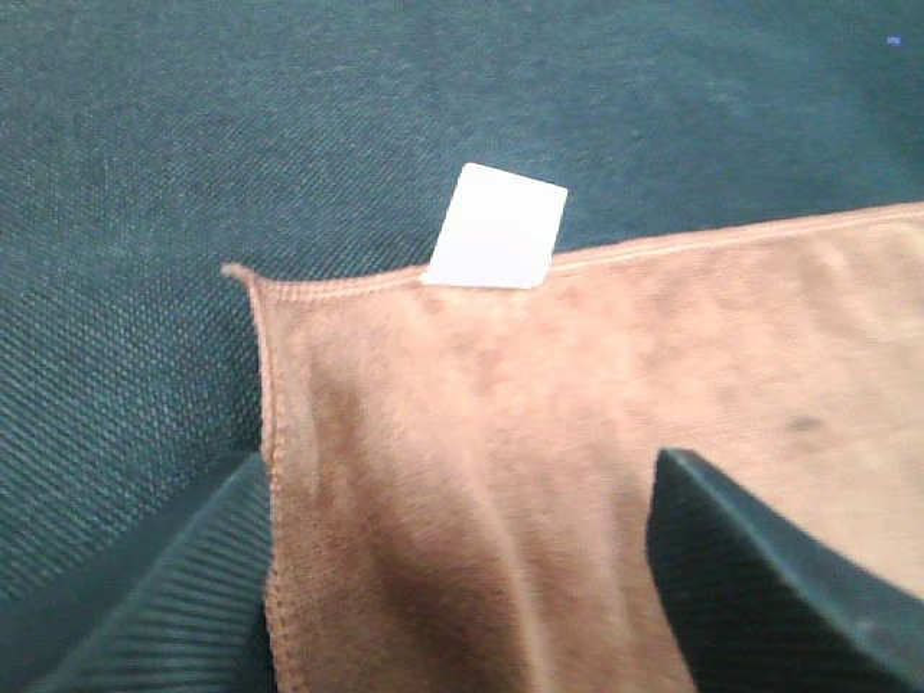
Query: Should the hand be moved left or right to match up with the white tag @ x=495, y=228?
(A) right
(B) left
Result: (A) right
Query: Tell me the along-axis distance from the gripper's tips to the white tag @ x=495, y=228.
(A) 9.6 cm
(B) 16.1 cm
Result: (A) 9.6 cm
